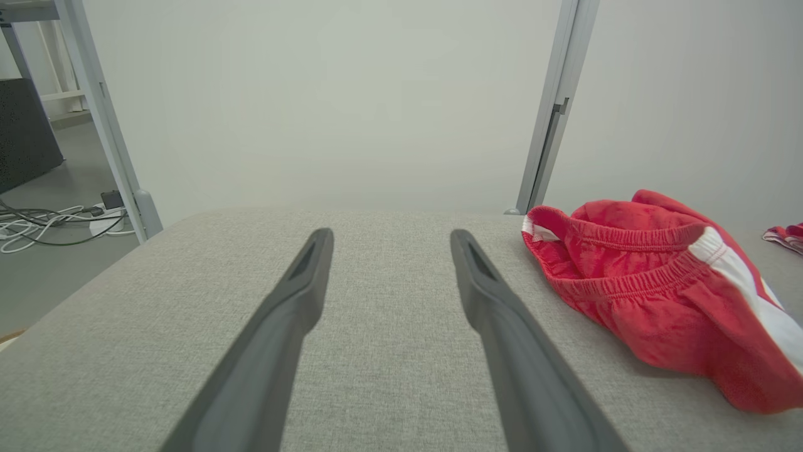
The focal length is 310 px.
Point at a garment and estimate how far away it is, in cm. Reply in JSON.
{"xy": [645, 265], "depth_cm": 23.7}
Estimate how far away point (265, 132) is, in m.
0.722
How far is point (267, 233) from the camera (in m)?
0.398
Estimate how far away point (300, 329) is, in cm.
7.4
